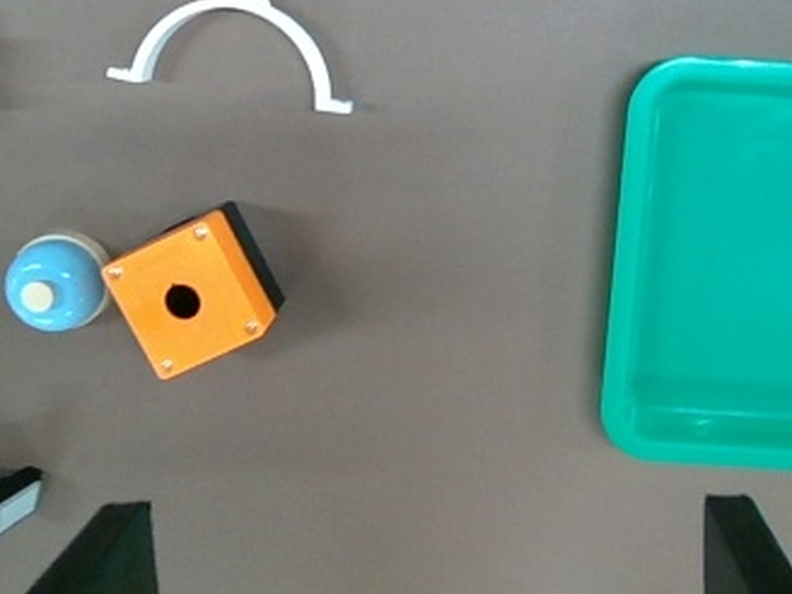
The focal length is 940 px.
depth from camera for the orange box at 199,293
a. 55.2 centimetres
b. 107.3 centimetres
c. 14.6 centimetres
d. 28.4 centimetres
a
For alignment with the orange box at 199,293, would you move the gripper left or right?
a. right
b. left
b
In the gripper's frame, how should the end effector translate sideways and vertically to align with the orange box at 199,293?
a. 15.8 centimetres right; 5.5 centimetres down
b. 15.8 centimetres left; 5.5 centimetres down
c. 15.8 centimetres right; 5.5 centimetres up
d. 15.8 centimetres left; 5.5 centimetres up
b
